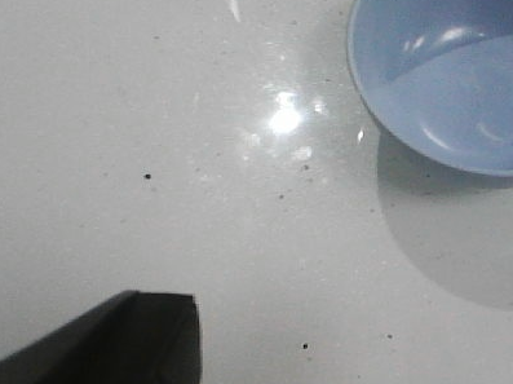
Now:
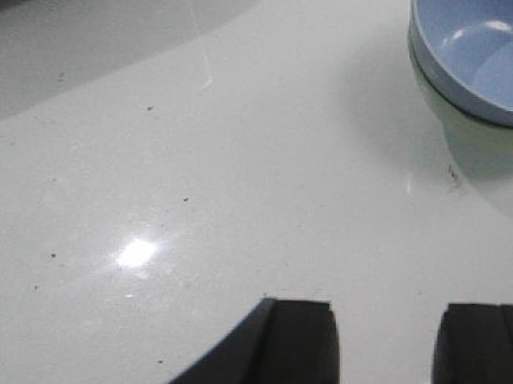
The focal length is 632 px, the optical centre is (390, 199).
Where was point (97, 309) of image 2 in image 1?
[339, 246]
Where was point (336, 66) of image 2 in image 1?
out of view
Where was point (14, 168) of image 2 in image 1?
[288, 52]
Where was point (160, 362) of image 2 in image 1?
[392, 334]
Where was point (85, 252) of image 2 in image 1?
[341, 176]
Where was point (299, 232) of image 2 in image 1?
out of view
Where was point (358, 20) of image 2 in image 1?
out of view
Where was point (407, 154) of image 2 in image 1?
out of view
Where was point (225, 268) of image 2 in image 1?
[486, 252]
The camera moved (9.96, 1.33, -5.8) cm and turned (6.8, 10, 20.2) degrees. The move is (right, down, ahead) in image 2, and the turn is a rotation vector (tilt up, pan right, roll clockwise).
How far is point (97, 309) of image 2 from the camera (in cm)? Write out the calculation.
In image 1: (339, 246)
Lens distortion: small
Corrected for the turn = (339, 246) rotated by (-6.8, -10, -20.2) degrees = (260, 359)
Shift in x = 260 - 97 = 163 px
Pixels from centre = 260 - 390 = -130 px
Depth = (focal length * move right - pixels from centre * move ahead) / shift = (632 * 9.96 - (-130) * (-5.8)) / 163 = (6294.72 - 754) / 163 = 5540.72 / 163 = 34.0 cm
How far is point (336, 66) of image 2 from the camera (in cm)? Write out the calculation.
In image 1: out of view, so can't triangulate
Estimated depth: about 43.2 cm
